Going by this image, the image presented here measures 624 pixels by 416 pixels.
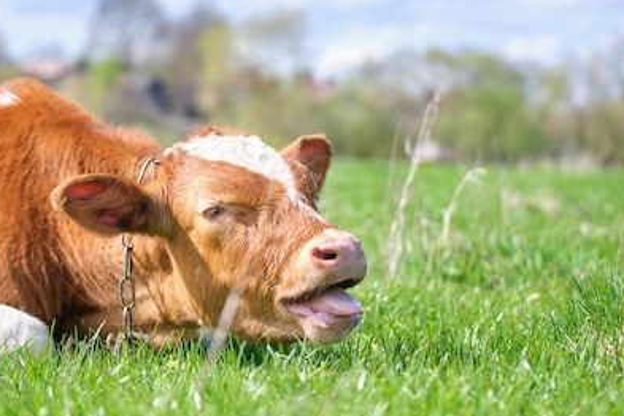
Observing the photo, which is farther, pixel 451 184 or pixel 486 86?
pixel 486 86

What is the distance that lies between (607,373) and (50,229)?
3.07 m

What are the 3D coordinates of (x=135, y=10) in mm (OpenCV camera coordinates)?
(-13936, -15643, 75925)

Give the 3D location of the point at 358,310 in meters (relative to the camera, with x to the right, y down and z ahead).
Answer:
(0.21, 0.47, 4.57)

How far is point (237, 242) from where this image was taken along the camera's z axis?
4.79 meters

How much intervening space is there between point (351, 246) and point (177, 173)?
3.54 feet

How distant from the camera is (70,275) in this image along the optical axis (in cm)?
545

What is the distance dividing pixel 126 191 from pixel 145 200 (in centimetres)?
13

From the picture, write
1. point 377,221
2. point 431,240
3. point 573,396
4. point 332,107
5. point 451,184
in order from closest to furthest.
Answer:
point 573,396
point 431,240
point 377,221
point 451,184
point 332,107

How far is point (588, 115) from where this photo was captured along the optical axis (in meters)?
46.5

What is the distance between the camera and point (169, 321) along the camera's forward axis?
5.20 m

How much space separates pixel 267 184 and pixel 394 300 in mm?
1613

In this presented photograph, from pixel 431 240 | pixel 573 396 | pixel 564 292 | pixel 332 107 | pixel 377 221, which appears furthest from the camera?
pixel 332 107

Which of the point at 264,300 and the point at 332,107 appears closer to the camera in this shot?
the point at 264,300

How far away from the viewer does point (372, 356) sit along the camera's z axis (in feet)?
15.0

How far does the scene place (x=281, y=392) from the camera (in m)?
3.84

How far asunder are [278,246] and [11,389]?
4.64ft

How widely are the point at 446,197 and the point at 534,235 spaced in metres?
4.48

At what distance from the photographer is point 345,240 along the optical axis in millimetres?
4515

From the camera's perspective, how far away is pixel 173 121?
5924 centimetres

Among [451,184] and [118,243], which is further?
[451,184]

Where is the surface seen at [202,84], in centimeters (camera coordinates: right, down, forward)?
(-734, -824, 6478)

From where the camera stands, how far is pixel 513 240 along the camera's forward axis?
8.07 meters
